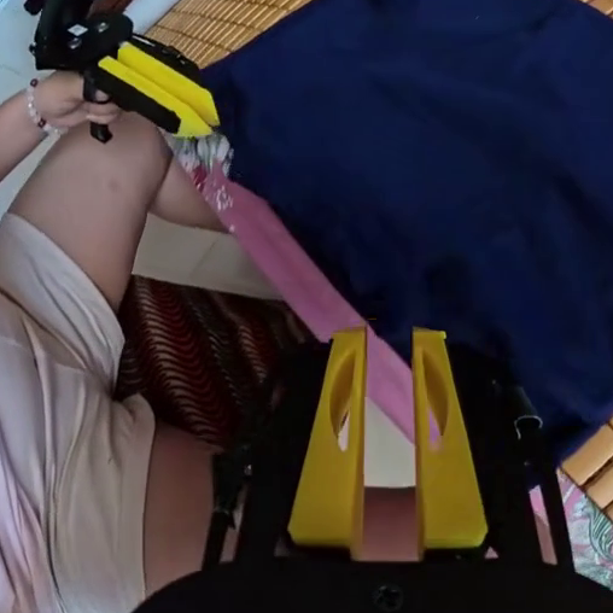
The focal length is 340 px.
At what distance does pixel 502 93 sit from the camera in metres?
0.209

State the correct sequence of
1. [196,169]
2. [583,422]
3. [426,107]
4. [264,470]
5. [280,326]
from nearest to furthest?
[264,470] < [583,422] < [426,107] < [196,169] < [280,326]

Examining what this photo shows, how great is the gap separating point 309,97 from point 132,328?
0.381 meters

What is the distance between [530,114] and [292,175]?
0.205 meters

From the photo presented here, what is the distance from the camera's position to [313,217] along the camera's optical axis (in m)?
0.280

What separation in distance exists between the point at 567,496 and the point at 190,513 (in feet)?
0.978

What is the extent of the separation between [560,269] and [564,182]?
6.6 centimetres

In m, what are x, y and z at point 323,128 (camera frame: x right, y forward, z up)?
(0.009, 0.285, 0.160)

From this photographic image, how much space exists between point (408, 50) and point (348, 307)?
0.807ft

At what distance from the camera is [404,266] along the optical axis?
231mm

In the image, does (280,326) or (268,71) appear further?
(280,326)

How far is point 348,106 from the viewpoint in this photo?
10.90 inches

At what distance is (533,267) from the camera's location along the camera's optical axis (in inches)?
7.27

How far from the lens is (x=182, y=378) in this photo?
0.482 metres

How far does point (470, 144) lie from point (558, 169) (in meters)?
0.069

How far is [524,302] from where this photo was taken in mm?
185

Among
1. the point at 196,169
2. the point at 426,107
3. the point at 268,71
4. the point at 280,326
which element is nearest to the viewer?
the point at 426,107

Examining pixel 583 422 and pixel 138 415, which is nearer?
pixel 583 422

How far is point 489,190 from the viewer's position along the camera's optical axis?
208 mm

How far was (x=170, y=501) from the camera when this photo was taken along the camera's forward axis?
25.9cm

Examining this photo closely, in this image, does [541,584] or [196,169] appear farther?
[196,169]

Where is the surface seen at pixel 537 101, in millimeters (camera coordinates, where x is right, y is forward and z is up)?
(167, 194, 166)

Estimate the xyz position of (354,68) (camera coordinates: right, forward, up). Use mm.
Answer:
(33, 281, 229)
